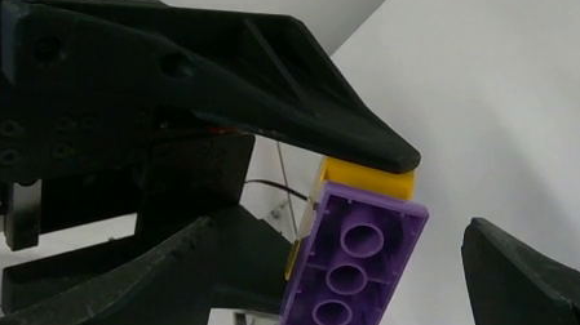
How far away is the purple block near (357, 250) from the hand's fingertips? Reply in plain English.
The purple block near (357, 250) is located 0.015 meters from the end effector's fingertips.

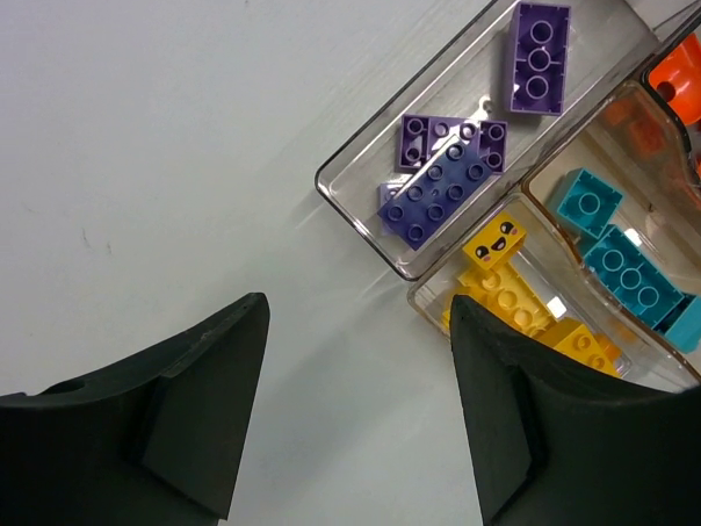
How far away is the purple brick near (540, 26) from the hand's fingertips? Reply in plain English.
The purple brick near (540, 26) is located 0.217 meters from the end effector's fingertips.

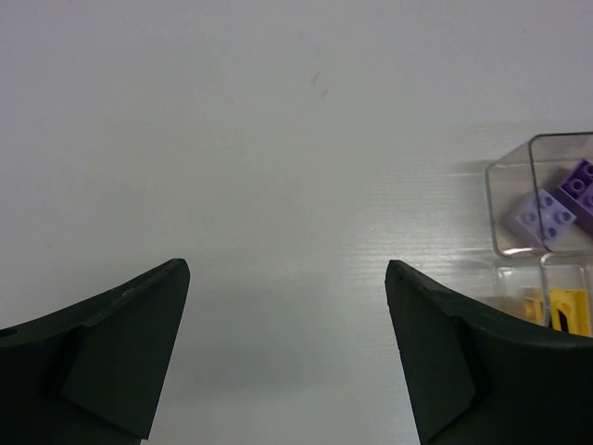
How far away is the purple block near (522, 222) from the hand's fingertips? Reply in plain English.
The purple block near (522, 222) is located 0.204 meters from the end effector's fingertips.

